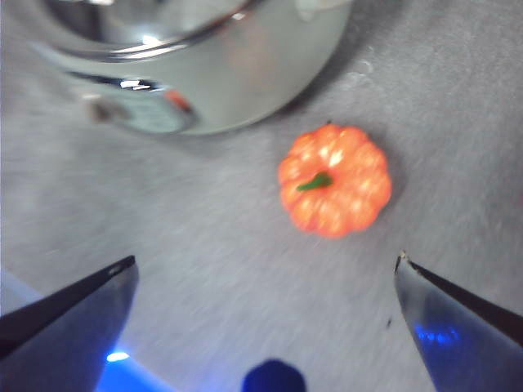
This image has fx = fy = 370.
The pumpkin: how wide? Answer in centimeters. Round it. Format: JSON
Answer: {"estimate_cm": 8}
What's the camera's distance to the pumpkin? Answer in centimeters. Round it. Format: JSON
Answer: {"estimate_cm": 26}
